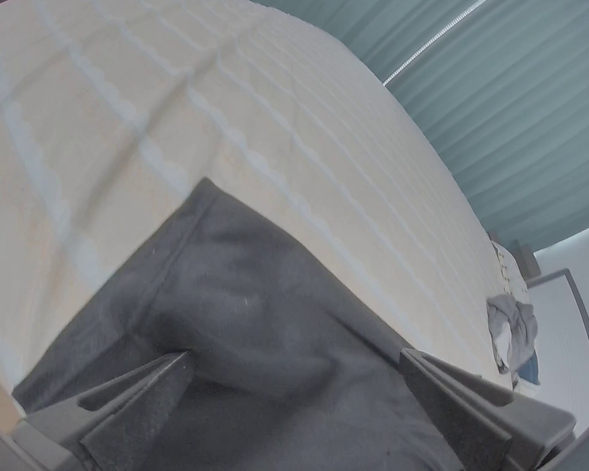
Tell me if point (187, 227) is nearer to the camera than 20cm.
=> Yes.
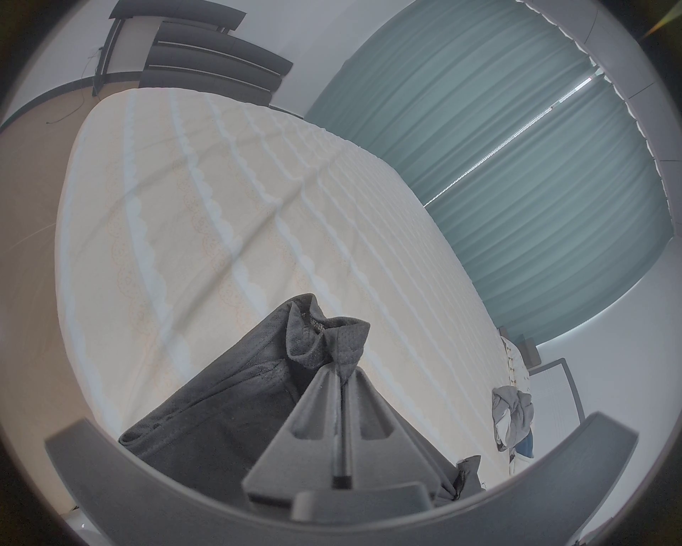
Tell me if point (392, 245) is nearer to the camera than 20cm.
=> No.
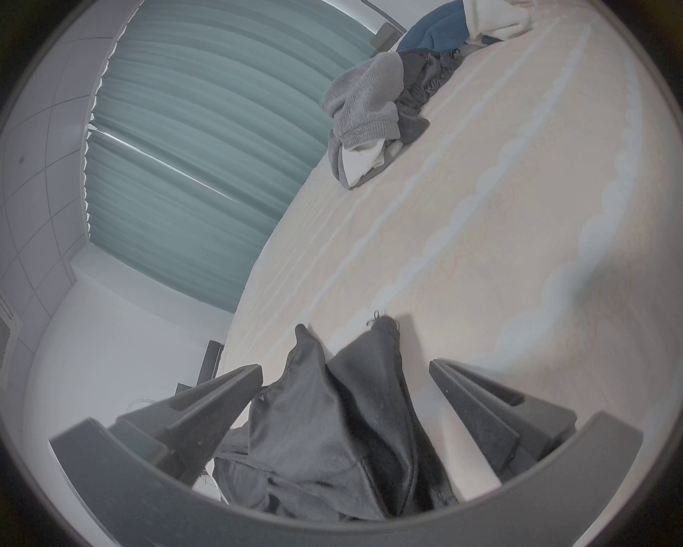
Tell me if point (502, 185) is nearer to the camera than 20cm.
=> Yes.
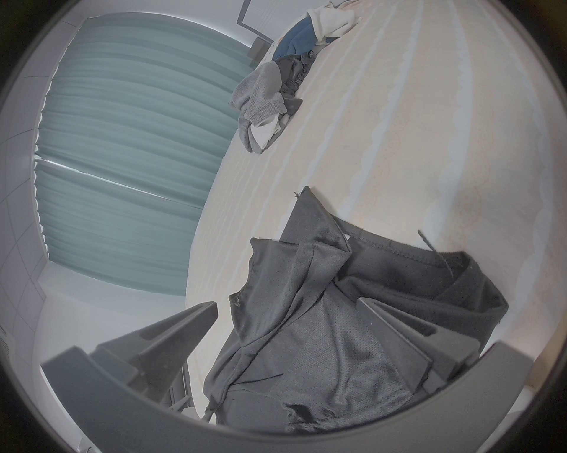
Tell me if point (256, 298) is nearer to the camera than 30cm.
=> Yes.
